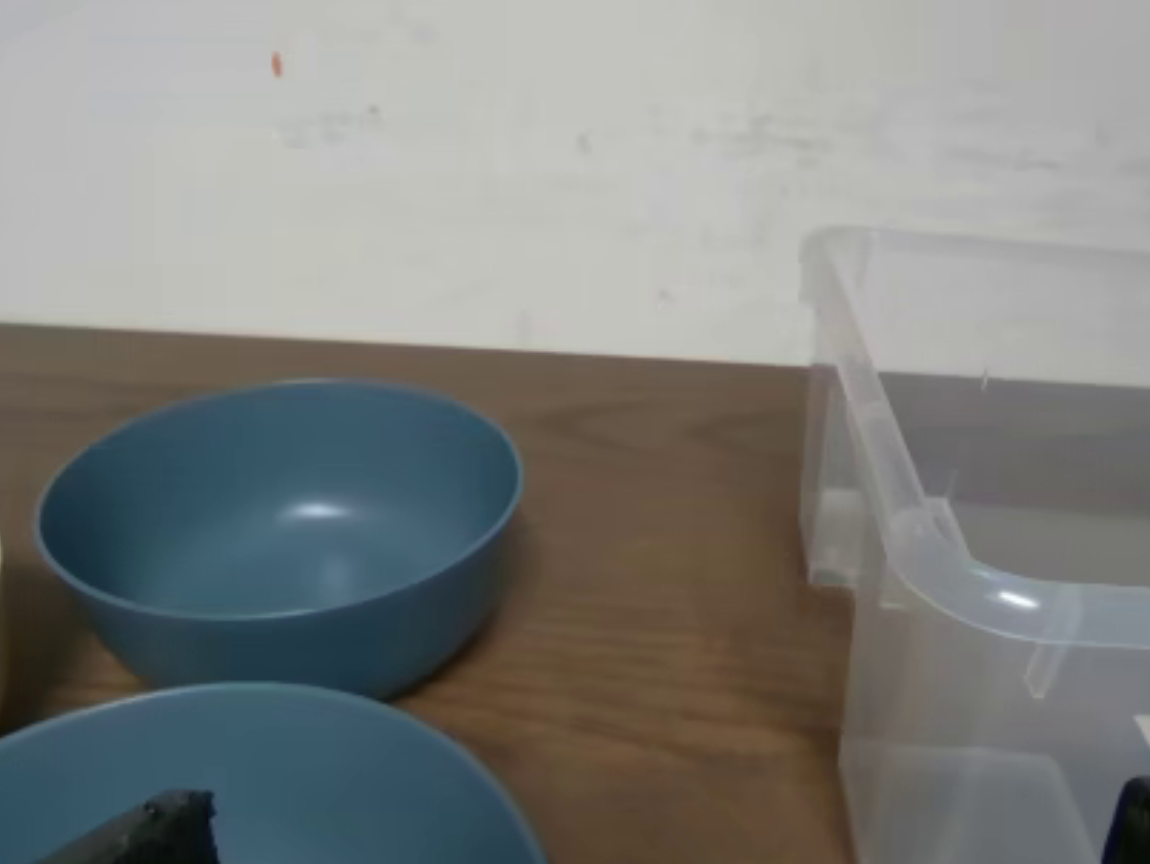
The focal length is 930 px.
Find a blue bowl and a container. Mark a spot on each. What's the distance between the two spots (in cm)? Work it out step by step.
Blue bowl: pixel (273, 527), depth ≈ 40.1 cm
Container: pixel (1074, 399), depth ≈ 44.1 cm
Gap in the image plane ≈ 37.0 cm
Depth gap = 44.1 - 40.1 = 4.0 cm
Distance = √(gap in the image plane² + depth gap²) = √(37.0² + 4.0²) = 37.2 cm
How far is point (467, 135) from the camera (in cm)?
53.4
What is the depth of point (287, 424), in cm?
40.0
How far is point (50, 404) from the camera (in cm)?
50.4
